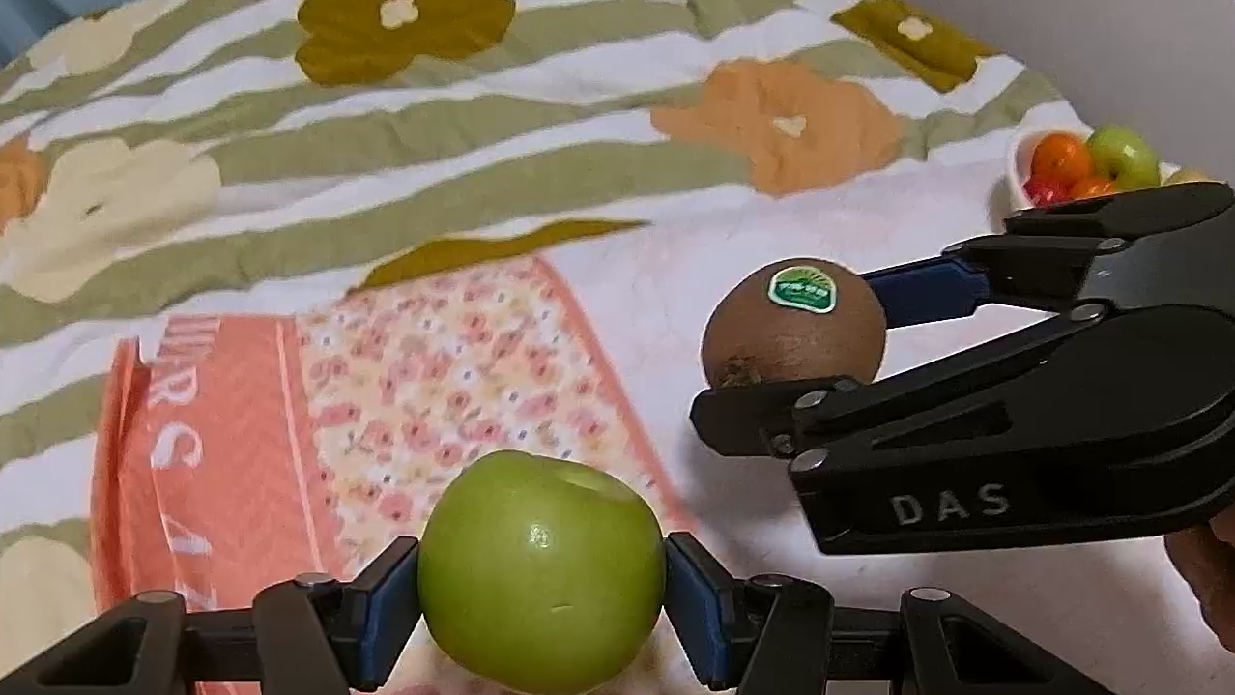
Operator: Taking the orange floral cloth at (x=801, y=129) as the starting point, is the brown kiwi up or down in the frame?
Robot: down
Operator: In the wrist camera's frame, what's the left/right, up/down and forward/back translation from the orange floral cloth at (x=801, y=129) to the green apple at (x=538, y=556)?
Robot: 25.9 cm left, 29.4 cm down, 54.7 cm back
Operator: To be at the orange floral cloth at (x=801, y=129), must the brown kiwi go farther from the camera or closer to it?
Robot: farther
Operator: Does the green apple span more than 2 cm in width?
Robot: yep
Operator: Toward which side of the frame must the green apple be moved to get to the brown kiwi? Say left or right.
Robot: right
